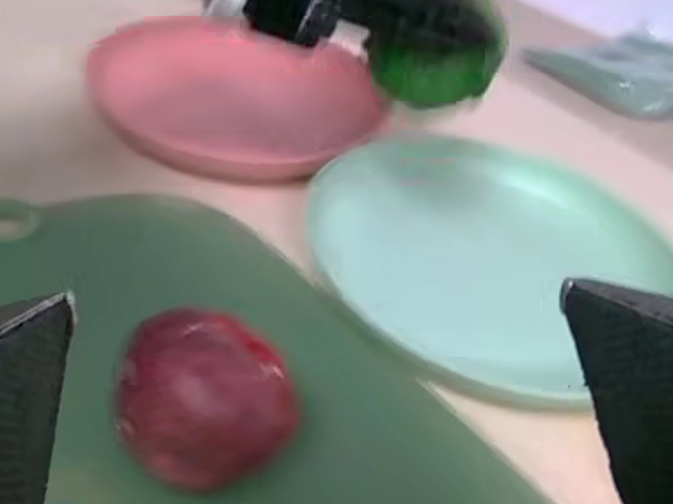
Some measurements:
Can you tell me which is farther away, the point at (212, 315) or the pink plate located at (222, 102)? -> The pink plate located at (222, 102) is further away.
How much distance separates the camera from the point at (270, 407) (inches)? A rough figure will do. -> It's about 9 inches away.
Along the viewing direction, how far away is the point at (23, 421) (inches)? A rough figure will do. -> Estimated at 3 inches.
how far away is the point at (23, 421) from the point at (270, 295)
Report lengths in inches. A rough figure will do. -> Estimated: 10 inches.
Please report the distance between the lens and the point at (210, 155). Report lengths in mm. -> I'd say 378 millimetres.
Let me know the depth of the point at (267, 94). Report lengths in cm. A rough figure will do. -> The camera is 47 centimetres from the point at (267, 94).
